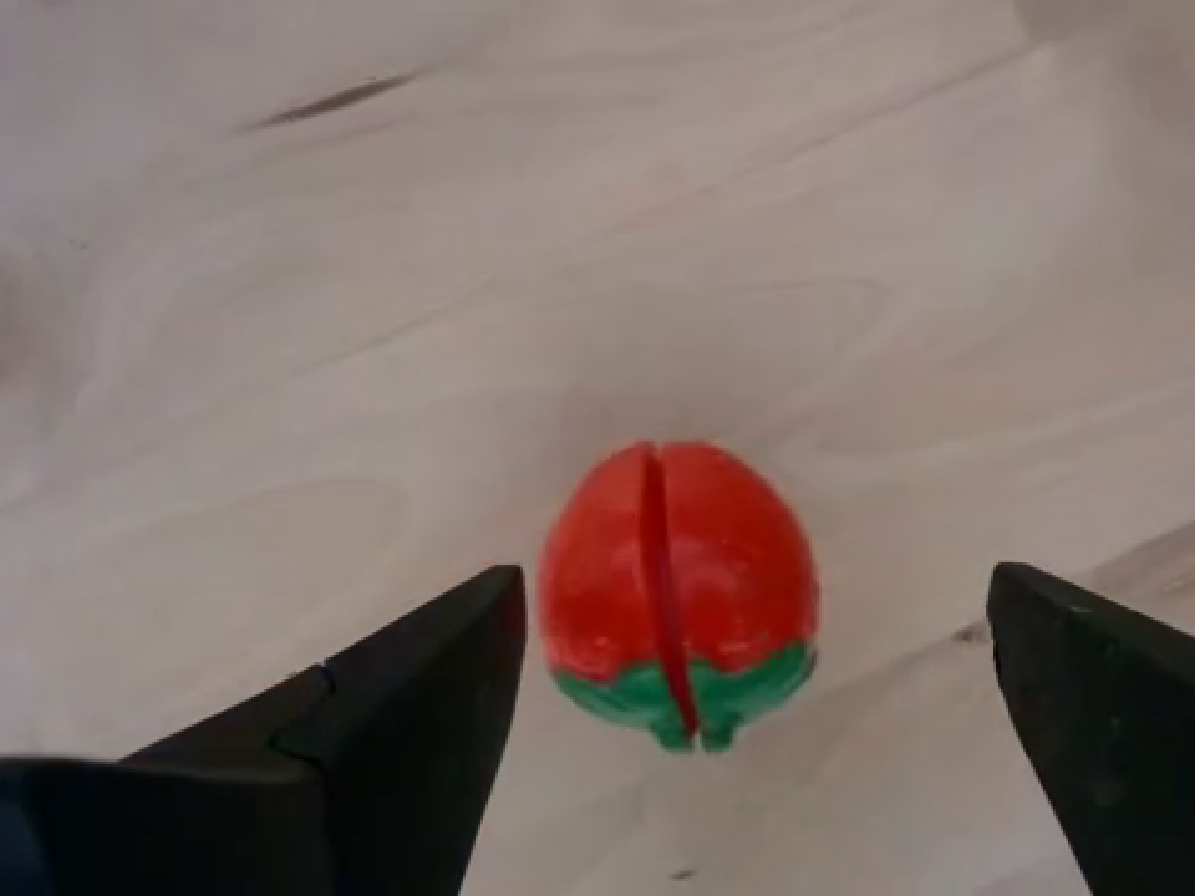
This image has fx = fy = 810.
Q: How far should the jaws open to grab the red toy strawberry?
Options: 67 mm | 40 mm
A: 40 mm
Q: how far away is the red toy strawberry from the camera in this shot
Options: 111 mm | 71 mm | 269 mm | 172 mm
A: 111 mm
